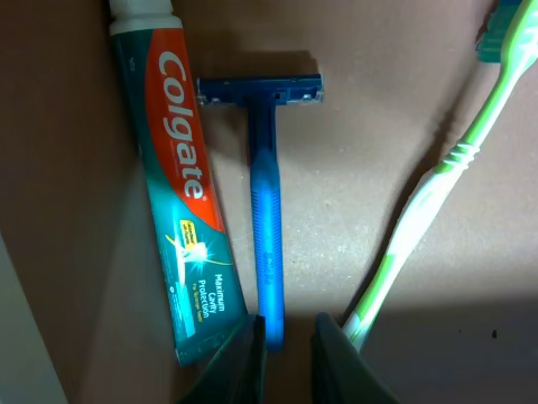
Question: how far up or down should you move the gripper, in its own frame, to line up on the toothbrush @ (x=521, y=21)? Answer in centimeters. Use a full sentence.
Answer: The up/down move of the end effector in its own frame that lines it up with the toothbrush @ (x=521, y=21) is 7.3 cm up.

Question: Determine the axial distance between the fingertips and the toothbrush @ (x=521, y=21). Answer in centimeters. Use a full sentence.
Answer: The approach-axis offset between the TCP and the toothbrush @ (x=521, y=21) is 5.1 cm.

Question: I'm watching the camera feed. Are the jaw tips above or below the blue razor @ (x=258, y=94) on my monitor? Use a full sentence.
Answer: In the frame, the jaw tips are below the blue razor @ (x=258, y=94).

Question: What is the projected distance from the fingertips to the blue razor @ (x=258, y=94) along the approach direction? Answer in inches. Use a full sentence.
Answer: The axial distance from the jaws to the blue razor @ (x=258, y=94) is 2.1 in.

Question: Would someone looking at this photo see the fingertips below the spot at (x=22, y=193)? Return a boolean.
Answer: True.

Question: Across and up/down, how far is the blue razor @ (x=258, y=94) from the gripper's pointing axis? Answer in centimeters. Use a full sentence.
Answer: In the gripper's own frame, pointing the fingers straight at the blue razor @ (x=258, y=94) calls for a shift of 0.6 cm left and 5.1 cm up.

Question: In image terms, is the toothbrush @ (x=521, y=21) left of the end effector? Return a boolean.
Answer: False

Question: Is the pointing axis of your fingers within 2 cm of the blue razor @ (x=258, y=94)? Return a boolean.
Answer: False

